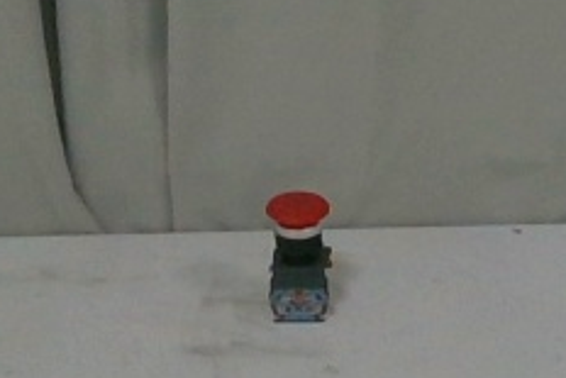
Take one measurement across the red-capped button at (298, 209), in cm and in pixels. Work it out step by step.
Actual size: about 3.6 cm
Edges: (267, 209), (328, 209)
Size in pixels = 328 - 267 = 61 px
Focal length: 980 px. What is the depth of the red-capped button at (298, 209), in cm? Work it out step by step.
Depth = focal length * actual size / size in pixels = 980 * 3.6 / 61 = 57.8 cm
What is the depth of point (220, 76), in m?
0.623
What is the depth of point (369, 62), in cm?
62.0
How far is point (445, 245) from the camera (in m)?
0.684
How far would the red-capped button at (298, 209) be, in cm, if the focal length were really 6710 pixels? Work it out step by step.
Depth = focal length * actual size / size in pixels = 6710 * 3.6 / 61 = 396.0 cm
